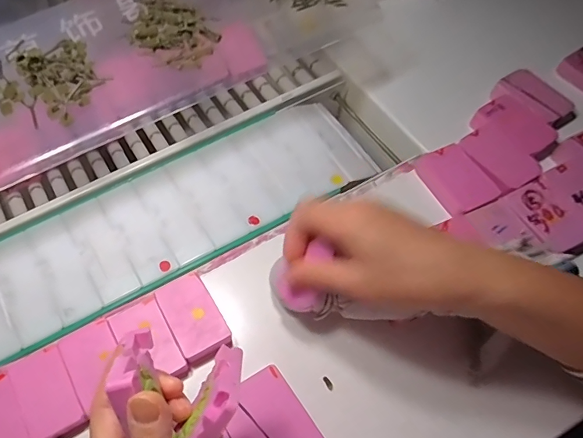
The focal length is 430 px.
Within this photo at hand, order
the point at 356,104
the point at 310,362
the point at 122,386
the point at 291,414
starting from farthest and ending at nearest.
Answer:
the point at 356,104 > the point at 310,362 > the point at 291,414 > the point at 122,386

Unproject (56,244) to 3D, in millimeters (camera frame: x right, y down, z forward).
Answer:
(-225, 24, 380)

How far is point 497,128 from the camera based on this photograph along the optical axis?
1.630 ft

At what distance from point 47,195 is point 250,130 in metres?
0.226

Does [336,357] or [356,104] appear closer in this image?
[336,357]

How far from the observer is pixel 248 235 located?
0.414m

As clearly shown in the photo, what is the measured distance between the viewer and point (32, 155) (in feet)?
1.350

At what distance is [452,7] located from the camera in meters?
0.642

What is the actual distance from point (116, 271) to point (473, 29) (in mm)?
556

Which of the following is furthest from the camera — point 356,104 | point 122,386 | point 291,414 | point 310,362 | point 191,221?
point 356,104

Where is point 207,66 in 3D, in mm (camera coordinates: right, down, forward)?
(-98, -168, 491)

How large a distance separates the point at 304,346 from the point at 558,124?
0.372 meters

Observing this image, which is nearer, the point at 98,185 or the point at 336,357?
the point at 336,357

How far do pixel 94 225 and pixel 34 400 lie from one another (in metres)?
0.167

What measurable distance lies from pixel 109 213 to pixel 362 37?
369 mm

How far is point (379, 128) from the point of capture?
21.22 inches

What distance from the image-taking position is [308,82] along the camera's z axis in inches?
20.83

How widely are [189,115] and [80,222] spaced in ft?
0.585

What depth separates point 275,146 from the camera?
0.463 metres

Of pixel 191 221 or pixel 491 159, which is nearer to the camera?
pixel 191 221

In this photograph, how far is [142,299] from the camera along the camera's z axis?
35.4 centimetres

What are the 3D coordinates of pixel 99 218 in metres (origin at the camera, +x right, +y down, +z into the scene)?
(-0.190, -0.001, 0.401)

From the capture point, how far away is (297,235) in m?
0.326
